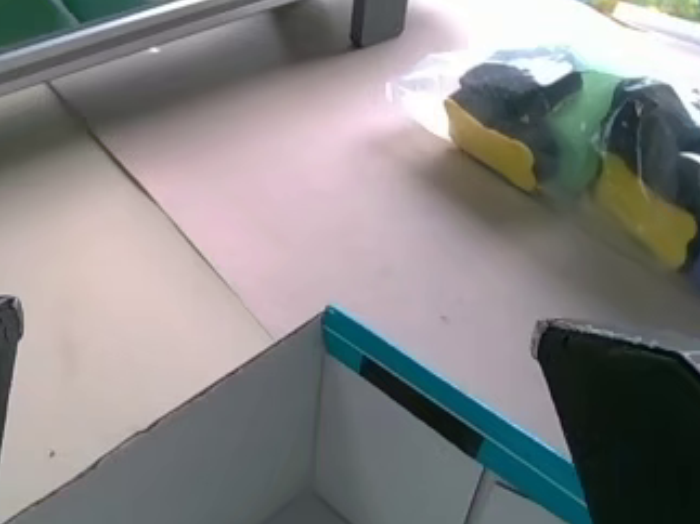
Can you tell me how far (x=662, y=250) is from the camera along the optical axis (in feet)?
1.451

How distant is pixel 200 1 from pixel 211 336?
229mm

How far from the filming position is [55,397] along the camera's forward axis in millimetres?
343

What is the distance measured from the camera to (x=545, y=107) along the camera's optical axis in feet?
1.534

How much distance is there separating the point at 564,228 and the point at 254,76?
0.218 metres

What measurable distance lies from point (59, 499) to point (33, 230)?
24.1 centimetres

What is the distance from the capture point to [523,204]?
18.92 inches

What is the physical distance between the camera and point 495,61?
0.494 meters

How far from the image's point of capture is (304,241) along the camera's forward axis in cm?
43.8

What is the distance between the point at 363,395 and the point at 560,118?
24.4 centimetres

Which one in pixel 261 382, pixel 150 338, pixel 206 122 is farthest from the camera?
pixel 206 122

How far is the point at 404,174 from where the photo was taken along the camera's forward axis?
49.1 centimetres

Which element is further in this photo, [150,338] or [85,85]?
[85,85]

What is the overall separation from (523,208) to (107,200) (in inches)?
8.73

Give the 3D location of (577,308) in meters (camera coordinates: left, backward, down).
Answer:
(-0.104, -0.418, 0.022)

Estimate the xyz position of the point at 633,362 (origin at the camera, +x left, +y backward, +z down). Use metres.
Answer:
(-0.026, -0.086, 0.010)

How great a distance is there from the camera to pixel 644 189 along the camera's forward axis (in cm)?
43.9

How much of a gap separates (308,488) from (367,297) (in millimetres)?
112

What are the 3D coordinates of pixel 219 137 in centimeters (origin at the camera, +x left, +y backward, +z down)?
(7.6, -49.8, -7.2)

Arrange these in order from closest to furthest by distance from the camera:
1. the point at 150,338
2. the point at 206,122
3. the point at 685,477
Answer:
the point at 685,477
the point at 150,338
the point at 206,122

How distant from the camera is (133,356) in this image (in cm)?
36.6

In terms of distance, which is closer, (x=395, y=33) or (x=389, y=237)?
(x=389, y=237)

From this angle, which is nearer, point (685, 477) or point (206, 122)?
point (685, 477)
